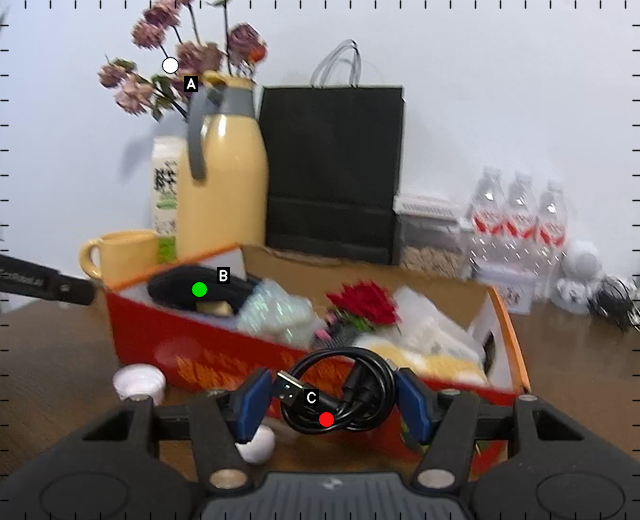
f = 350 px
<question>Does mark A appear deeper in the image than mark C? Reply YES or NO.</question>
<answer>YES</answer>
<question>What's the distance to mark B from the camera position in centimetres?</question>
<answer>Approximately 31.3 cm.</answer>
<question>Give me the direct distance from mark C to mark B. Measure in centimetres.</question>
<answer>My estimate is 21.9 cm.</answer>
